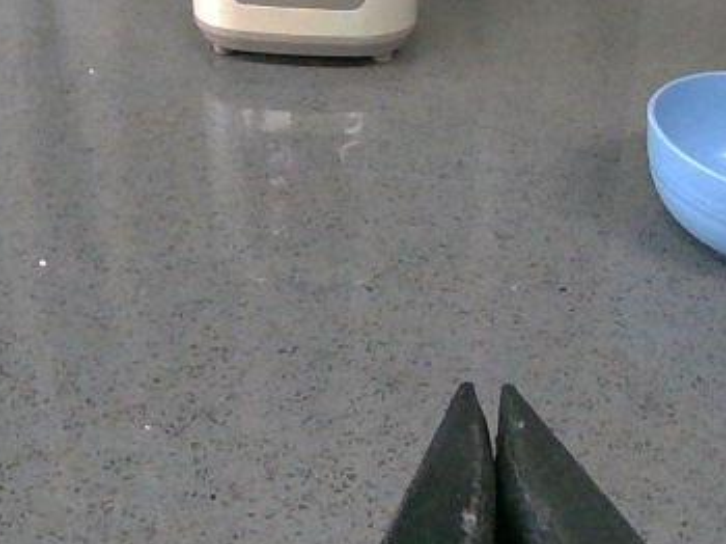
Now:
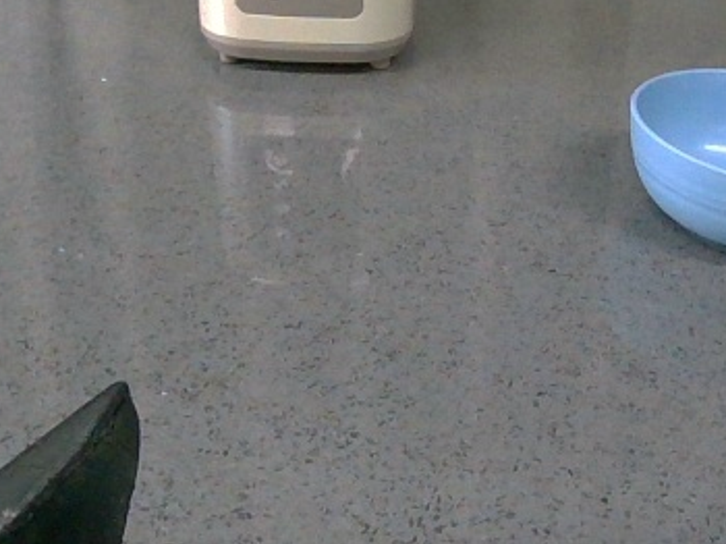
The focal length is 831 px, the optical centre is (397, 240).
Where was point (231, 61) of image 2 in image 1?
[226, 53]
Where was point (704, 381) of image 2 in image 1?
[725, 416]
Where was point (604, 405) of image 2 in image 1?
[619, 444]
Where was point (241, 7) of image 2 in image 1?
out of view
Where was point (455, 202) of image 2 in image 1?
[460, 211]
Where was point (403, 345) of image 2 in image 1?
[404, 374]
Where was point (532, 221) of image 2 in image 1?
[541, 233]
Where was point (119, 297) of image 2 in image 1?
[102, 317]
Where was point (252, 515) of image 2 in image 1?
out of view
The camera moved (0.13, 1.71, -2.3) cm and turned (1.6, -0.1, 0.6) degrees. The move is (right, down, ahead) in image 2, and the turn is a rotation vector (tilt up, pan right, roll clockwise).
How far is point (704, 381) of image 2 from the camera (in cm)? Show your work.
Match in image 1: (725, 416)
Lens distortion: small
With the camera's turn undone = (725, 416) rotated by (-1.6, 0.1, -0.6) degrees = (731, 437)
Shift in y = 437 - 381 = 56 px
Pixels from centre = 437 - 240 = 197 px
Depth = (focal length * move down - pixels from centre * move ahead) / shift = (831 * 1.71 - 197 * (-2.3)) / 56 = (1421.01 - (-453.1)) / 56 = 1874.11 / 56 = 33.5 cm
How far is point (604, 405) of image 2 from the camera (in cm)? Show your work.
Match in image 1: (619, 444)
Lens distortion: small
With the camera's turn undone = (619, 444) rotated by (-1.6, 0.1, -0.6) degrees = (624, 467)
Shift in y = 467 - 405 = 62 px
Pixels from centre = 467 - 240 = 227 px
Depth = (focal length * move down - pixels from centre * move ahead) / shift = (831 * 1.71 - 227 * (-2.3)) / 62 = (1421.01 - (-522.1)) / 62 = 1943.11 / 62 = 31.3 cm
